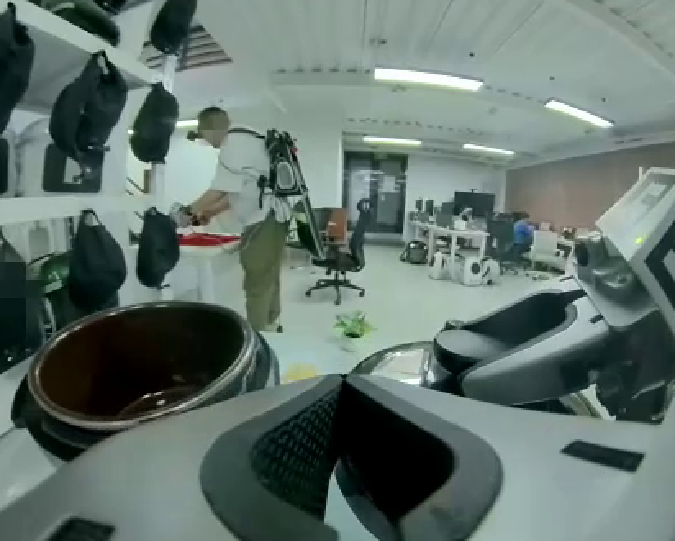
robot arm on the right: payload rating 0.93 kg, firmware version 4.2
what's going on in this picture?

a gripper's view of a bright office-like room, with a dark round pot and a robotic arm up close, black bags hanging from shelves on the left, someone standing at a table wearing a rig on their back, and desks with computers further back.

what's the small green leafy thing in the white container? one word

plant

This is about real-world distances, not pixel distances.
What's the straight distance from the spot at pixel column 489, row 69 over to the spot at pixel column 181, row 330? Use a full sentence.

As the crow flies, the spot at pixel column 489, row 69 to the spot at pixel column 181, row 330 is 3.80 m.

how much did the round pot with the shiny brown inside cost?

i can't tell its price from a photo.

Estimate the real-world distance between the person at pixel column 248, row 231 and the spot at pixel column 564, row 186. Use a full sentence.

The straight-line distance between the person at pixel column 248, row 231 and the spot at pixel column 564, row 186 is 5.53 m.

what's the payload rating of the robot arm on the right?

it's rated for 0.93 kg.

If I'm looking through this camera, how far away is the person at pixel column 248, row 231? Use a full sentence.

Seen from the camera, the person at pixel column 248, row 231 lies at a depth of 1.36 m.

